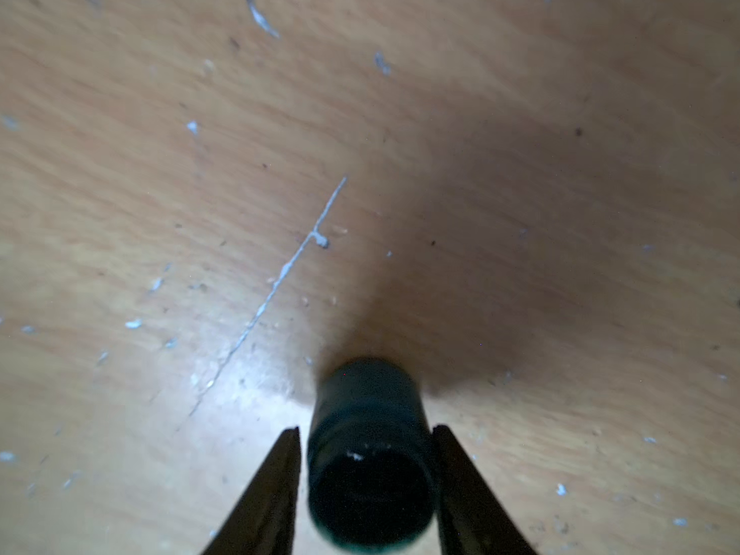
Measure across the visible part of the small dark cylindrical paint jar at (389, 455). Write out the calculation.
True size ≈ 3.0 cm
Opposite edges: (308, 457), (435, 454)
Size in pixels = √((435 - 308)² + (457 - 454)²) = 127 px
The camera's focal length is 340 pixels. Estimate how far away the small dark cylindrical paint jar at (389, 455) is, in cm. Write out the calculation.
Distance = focal length · true size / size in pixels = 340 · 3.0 / 127 = 8.0 cm
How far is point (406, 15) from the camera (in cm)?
8.4
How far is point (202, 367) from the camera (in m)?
0.103
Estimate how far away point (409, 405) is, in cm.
8.9
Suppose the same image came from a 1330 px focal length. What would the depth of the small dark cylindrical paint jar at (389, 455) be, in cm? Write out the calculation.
Distance = focal length · true size / size in pixels = 1330 · 3.0 / 127 = 31.4 cm
